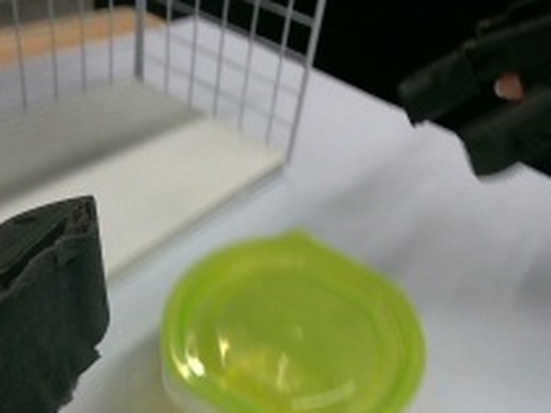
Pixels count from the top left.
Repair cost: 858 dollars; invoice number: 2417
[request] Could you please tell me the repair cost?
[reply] 858 dollars
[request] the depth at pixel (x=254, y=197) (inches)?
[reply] 15.6 inches, roughly.
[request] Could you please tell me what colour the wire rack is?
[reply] The wire rack looks light grey or white.
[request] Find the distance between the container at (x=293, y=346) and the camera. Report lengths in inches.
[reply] 8.8 inches, roughly.
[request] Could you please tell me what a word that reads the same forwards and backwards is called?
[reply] Such a word is called a palindrome.
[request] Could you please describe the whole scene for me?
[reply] A container with a translucent yellow-green lid sits on a pale surface, with a wire rack or basket behind it on the left. Dark gripper fingers reach in from the left and right sides, and the background at the top right is black.
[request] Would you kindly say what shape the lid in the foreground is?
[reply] It is roughly round, with a small tab at its edge.
